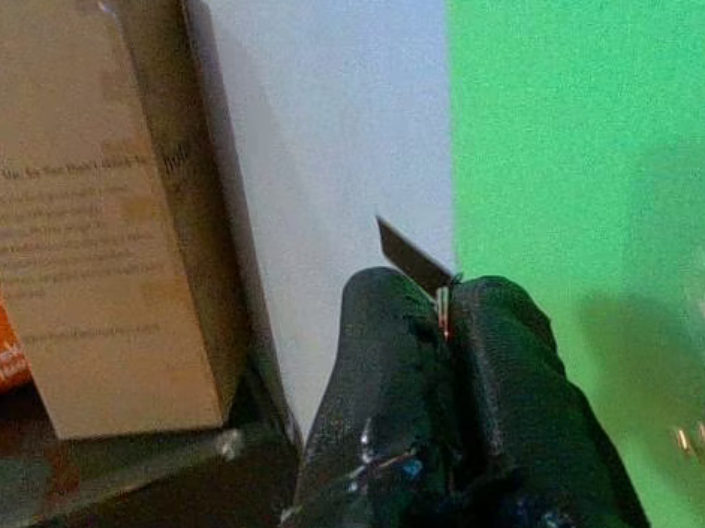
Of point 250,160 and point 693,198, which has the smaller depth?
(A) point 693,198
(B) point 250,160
(A)

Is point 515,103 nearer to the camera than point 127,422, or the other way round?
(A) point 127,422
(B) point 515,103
(B)

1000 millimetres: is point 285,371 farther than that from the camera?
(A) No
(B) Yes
(A)

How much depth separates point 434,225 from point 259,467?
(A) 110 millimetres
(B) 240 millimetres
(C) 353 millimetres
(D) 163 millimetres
(C)

